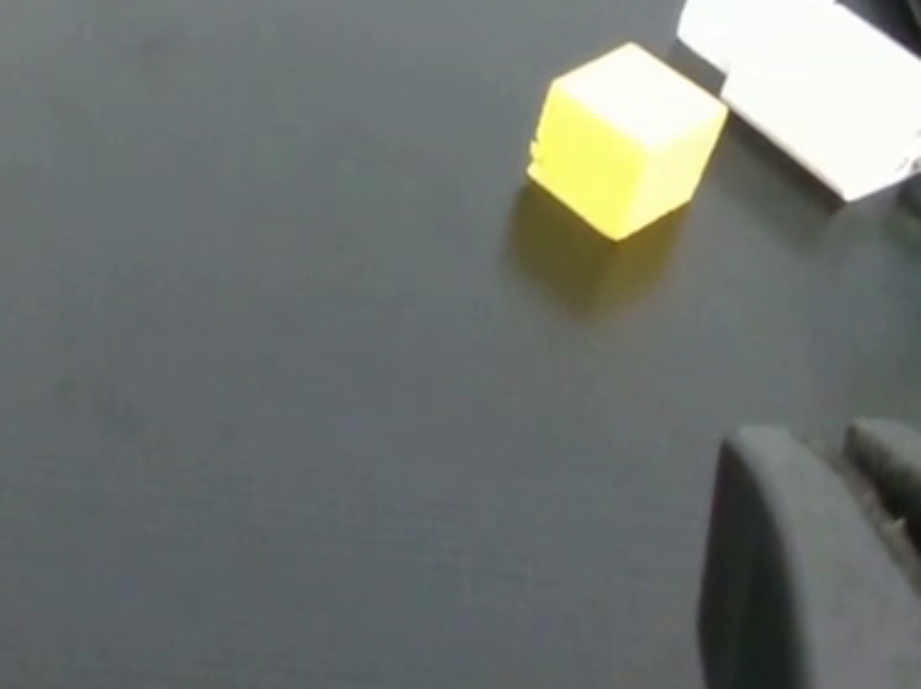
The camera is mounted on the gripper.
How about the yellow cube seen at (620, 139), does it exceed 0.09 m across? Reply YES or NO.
NO
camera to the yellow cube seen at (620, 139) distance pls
About 0.416 m from the camera.
